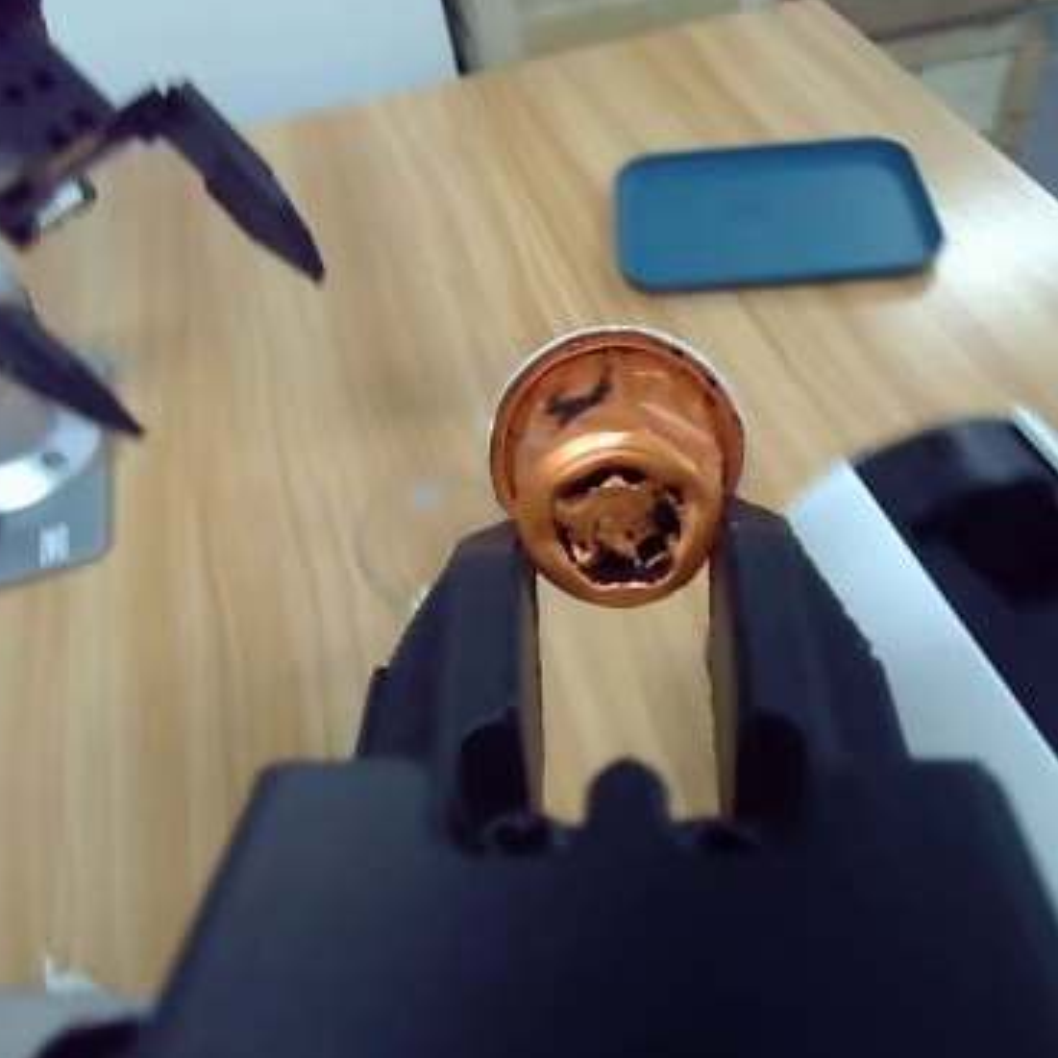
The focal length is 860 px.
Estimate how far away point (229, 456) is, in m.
0.559
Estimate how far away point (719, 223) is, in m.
0.676
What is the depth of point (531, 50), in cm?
106.5
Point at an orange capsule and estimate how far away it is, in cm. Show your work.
Position in the image: (618, 465)
Endpoints: (616, 330), (616, 606)
Span in the image = 606 - 330 = 276 px
Actual span ≈ 3.6 cm
Distance from the camera = focal length × actual span / span in the image = 860 × 3.6 / 276 = 11.2 cm
